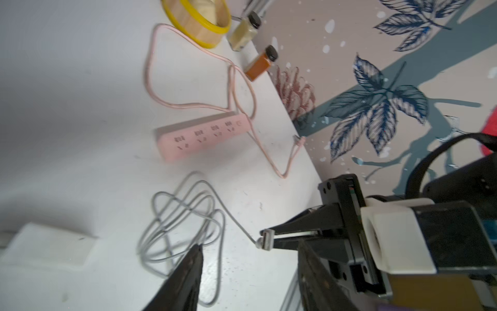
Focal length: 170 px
Measured along the approach axis, the fingertips are short of the pink power strip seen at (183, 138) by 22.6 centimeters.
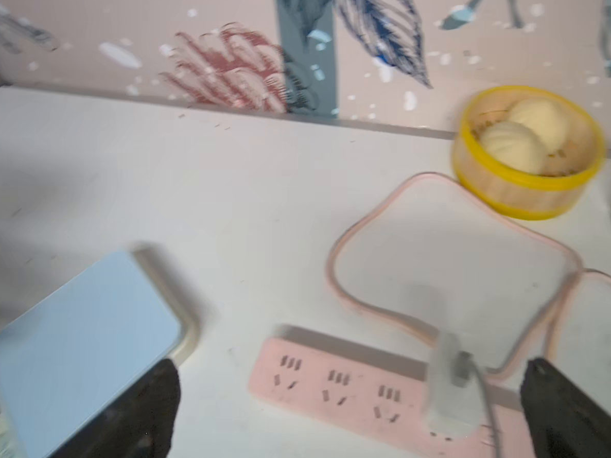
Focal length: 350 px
Measured along the approach axis, the fingertips are short of the pink power strip by 11.9 centimeters.
